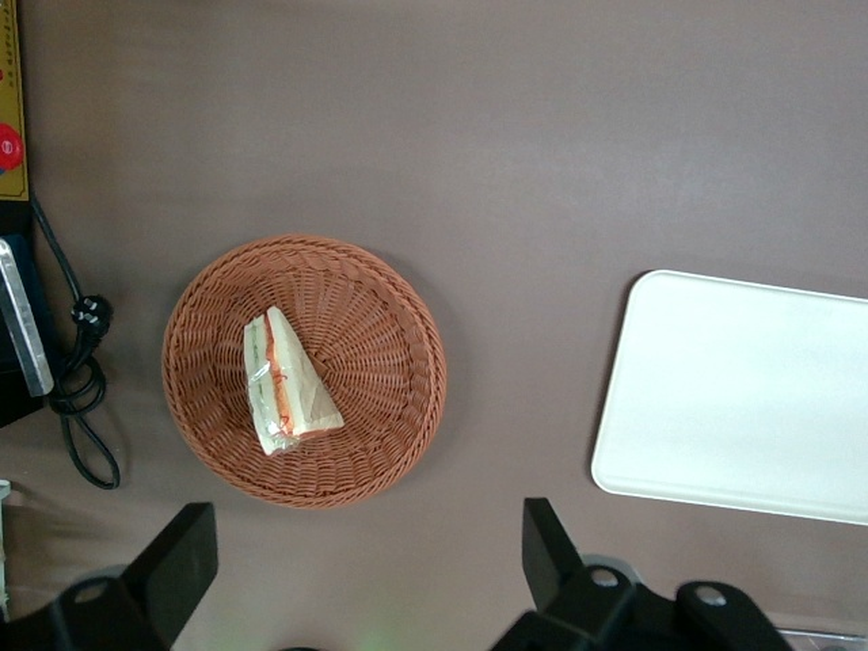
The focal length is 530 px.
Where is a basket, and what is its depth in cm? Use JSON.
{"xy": [373, 339], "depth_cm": 56.8}
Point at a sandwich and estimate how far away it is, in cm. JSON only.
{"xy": [282, 385], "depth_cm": 49.6}
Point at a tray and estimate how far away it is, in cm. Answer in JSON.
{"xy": [739, 393], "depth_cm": 59.6}
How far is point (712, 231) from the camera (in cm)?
55.9
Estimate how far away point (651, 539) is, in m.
0.64
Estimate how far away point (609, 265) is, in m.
0.57
